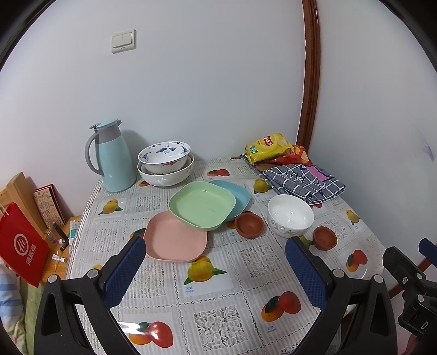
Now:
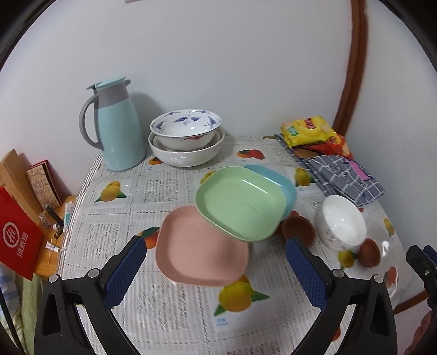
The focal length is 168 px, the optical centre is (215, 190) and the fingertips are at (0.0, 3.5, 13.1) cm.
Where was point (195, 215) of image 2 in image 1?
[171, 217]
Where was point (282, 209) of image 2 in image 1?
[232, 207]
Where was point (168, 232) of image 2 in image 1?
[152, 230]
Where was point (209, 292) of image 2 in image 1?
[180, 268]
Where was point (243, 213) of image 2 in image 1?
[204, 213]
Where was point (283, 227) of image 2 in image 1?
[235, 222]
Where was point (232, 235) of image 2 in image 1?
[196, 227]
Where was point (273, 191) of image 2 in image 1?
[227, 196]
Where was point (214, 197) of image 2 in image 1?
[184, 204]
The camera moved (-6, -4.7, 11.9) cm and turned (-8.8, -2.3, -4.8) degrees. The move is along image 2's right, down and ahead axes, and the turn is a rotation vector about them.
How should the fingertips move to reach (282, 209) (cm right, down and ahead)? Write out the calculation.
Same point in image 1: (232, 207)
Lens distortion: too large to triangulate
Depth ≈ 26.5 cm
Right of the camera ≈ 11.3 cm
Down from the camera ≈ 3.2 cm
From the fingertips = (right, down, depth) − fingertips = (11.3, 3.2, 26.5) − (0.0, 3.5, 13.1) = (11.3, -0.3, 13.4) cm
Between the fingers? no
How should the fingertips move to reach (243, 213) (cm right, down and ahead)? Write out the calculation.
Same point in image 1: (204, 213)
Lens distortion: small
With the camera's turn undone = (204, 213) rotated by (8.8, 2.3, 4.8) degrees = (210, 186)
Parallax in x = 210 − 243 = -33 px
Pixels from centre = 210 − 215 = -5 px
Depth = (focal length × move right − pixels from centre × move ahead) ÷ parallax = (168 × (-6) − (-5) × 11.9) ÷ (-33) = (-1008 − (-59.5)) ÷ (-33) = -948.5 ÷ (-33) = 28.7 cm
Right of the camera ≈ 4.9 cm
Down from the camera ≈ 4.1 cm
From the fingertips = (right, down, depth) − fingertips = (4.9, 4.1, 28.7) − (0.0, 3.5, 13.1) = (4.9, 0.6, 15.6) cm
Between the fingers? no
